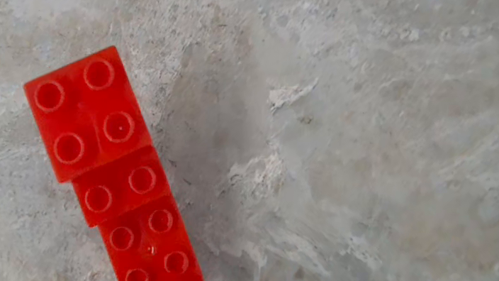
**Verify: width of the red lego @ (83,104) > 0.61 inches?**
Yes

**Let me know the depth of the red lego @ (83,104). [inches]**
5.8 inches

